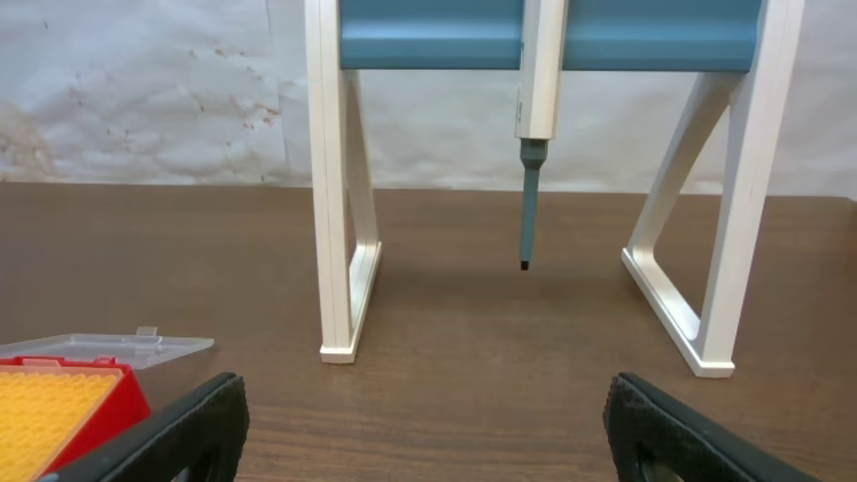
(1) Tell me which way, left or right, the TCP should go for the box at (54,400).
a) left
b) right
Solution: a) left
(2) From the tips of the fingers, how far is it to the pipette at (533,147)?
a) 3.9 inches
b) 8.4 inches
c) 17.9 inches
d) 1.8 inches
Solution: b) 8.4 inches
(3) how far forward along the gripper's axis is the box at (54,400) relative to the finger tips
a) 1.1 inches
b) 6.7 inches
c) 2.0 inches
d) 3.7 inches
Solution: d) 3.7 inches
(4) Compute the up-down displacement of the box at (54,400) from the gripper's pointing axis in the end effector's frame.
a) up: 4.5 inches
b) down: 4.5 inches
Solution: b) down: 4.5 inches
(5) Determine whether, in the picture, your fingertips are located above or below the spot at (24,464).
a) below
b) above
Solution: b) above
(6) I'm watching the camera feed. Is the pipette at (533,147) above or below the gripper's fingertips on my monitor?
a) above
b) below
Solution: a) above
